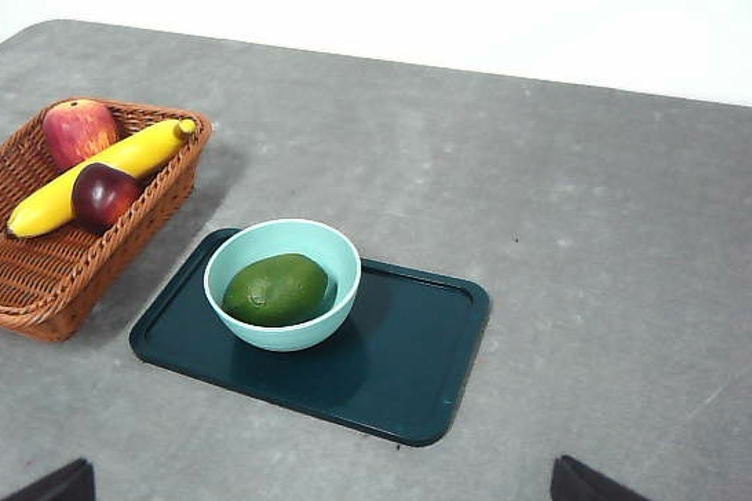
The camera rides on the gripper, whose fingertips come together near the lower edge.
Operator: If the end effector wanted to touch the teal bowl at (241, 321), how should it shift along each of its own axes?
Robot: 6.1 centimetres to the left, 9.3 centimetres down, 33.5 centimetres forward
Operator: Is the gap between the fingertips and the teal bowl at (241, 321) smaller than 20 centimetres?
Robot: No
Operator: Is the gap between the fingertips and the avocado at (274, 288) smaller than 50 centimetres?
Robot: Yes
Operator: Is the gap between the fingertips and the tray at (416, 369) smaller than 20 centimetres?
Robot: No
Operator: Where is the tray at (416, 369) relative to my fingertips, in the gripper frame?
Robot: 7.2 centimetres to the right, 12.8 centimetres down, 32.5 centimetres forward
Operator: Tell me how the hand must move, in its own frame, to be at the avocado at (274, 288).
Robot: 3.6 centimetres to the left, 6.9 centimetres down, 34.2 centimetres forward
